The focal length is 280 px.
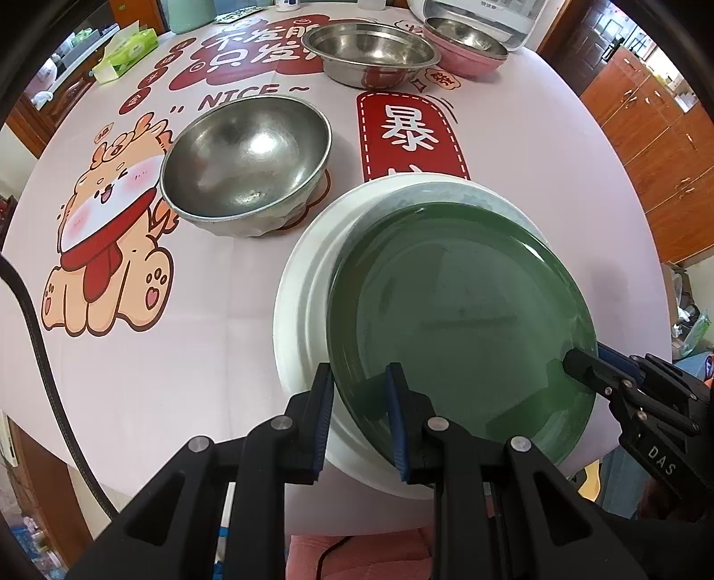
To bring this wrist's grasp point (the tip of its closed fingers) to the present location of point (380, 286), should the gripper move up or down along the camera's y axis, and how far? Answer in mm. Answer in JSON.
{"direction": "up", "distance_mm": 43}

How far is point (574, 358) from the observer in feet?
0.420

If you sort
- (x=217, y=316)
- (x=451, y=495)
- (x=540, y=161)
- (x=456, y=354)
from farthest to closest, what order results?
(x=540, y=161) > (x=217, y=316) > (x=456, y=354) > (x=451, y=495)

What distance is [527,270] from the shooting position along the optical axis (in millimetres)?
160

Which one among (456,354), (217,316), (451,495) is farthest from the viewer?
(217,316)

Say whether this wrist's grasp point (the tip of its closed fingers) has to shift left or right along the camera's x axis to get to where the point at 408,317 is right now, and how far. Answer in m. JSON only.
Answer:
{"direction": "right", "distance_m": 0.029}

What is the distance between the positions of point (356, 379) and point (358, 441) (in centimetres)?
4.2

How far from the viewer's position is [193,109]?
0.686 ft

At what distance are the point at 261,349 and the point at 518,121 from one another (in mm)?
386

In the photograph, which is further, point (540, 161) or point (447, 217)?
point (540, 161)

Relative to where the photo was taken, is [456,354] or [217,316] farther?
[217,316]

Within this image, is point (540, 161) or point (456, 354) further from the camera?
point (540, 161)

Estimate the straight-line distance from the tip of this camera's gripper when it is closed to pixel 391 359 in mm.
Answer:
20

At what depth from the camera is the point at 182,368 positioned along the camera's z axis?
155 mm

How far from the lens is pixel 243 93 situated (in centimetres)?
21.8

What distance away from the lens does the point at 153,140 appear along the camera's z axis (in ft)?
0.644

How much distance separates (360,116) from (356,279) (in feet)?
0.594

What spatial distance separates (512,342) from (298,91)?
0.989ft

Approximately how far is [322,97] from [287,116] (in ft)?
0.359

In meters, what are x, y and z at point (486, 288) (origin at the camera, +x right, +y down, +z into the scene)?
(0.081, -0.009, 0.156)

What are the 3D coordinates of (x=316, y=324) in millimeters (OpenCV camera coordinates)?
(-22, 12, 158)

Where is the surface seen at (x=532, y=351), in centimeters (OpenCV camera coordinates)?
(11.3, 3.1, 14.7)

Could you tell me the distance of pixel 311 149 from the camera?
0.151m

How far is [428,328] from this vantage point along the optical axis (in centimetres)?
14.5

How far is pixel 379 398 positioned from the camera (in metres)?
0.125

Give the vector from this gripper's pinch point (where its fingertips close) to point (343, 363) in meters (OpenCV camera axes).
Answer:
(-0.005, -0.006, -0.003)

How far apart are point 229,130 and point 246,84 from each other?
152mm
